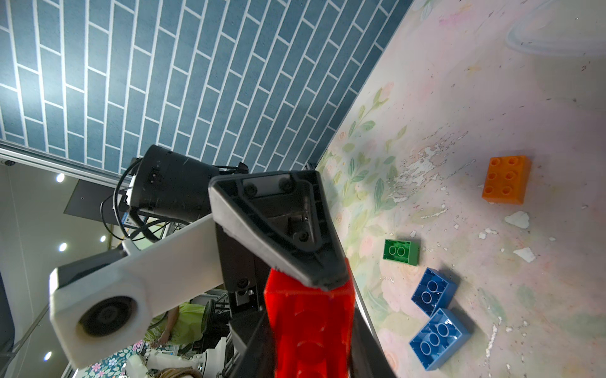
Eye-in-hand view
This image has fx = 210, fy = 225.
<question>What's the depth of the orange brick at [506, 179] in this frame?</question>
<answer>Around 237 mm.</answer>
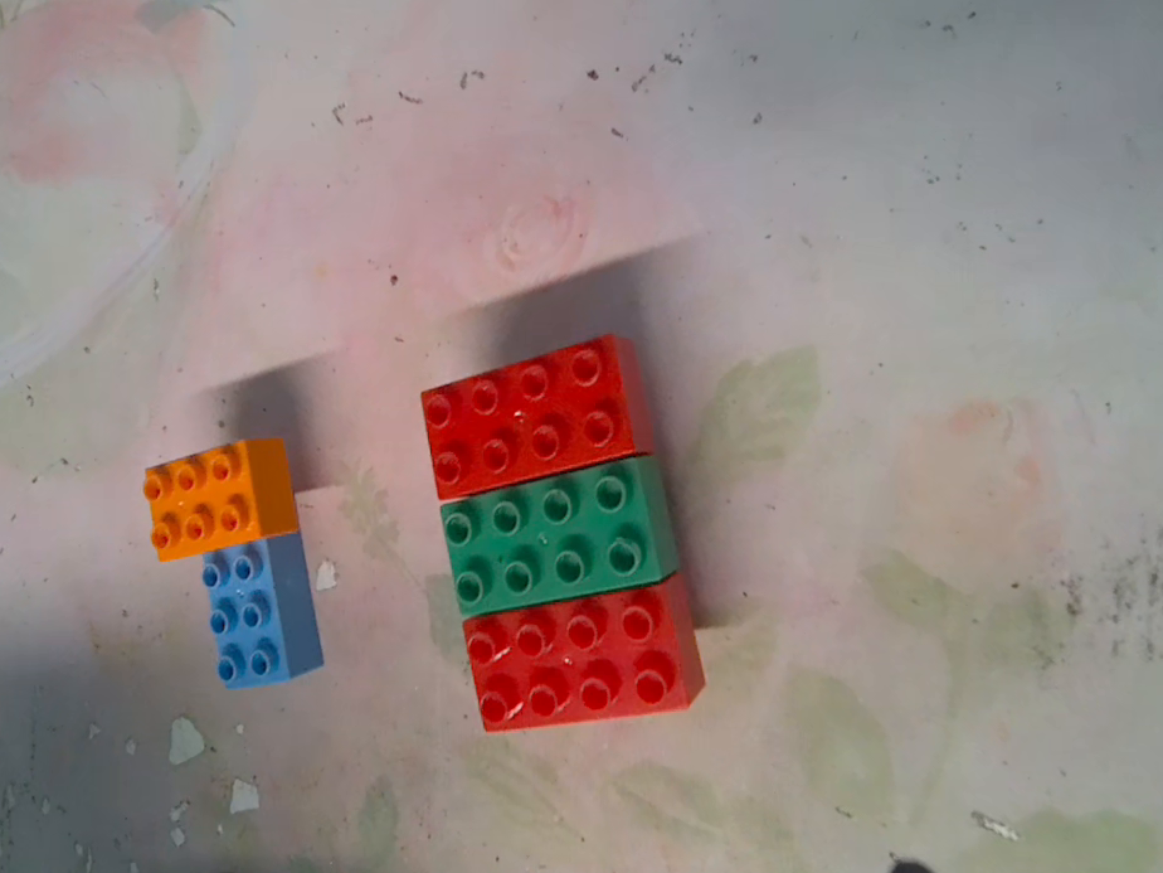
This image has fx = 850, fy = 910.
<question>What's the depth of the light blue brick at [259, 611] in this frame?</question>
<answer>Around 304 mm.</answer>
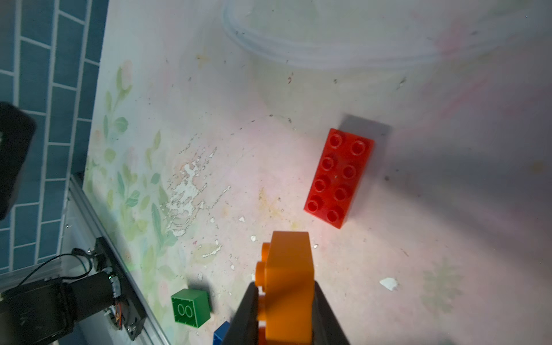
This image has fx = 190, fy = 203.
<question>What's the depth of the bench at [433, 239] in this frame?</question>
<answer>Around 132 mm.</answer>
